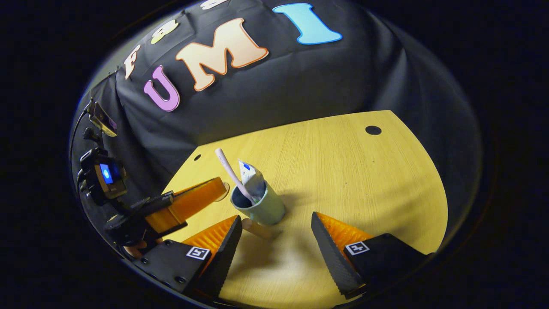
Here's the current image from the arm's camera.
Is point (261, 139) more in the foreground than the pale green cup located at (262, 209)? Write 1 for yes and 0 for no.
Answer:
0
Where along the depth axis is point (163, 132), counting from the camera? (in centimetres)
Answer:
64 centimetres, roughly.
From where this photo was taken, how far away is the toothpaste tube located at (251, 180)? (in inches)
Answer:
The depth is 8 inches.
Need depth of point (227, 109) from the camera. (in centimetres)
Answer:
Approximately 59 centimetres.
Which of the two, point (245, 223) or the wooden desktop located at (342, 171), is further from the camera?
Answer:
The wooden desktop located at (342, 171), by depth.
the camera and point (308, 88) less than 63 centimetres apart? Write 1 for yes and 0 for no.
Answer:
1
